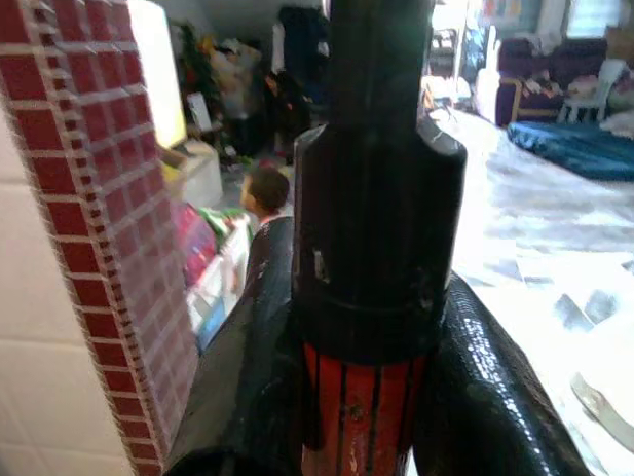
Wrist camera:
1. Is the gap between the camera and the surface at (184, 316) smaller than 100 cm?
Yes
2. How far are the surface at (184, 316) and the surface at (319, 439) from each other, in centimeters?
About 68.5 cm.
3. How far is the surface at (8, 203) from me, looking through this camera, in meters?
About 0.465 m.
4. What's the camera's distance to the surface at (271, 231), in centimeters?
Depth: 8.9 cm.
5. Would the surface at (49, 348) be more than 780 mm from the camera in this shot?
No
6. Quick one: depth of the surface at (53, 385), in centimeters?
It's roughly 60.6 cm from the lens.
